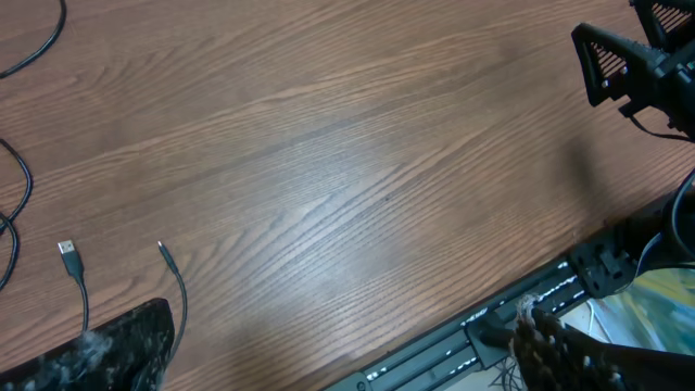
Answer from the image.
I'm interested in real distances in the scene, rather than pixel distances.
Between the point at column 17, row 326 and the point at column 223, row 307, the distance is 0.210 meters.
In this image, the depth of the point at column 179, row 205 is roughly 0.431 meters.
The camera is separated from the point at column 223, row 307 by 0.405 meters.
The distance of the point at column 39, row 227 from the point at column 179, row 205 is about 0.154 meters.
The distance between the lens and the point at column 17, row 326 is 0.372 meters.
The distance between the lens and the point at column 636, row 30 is 0.626 meters.
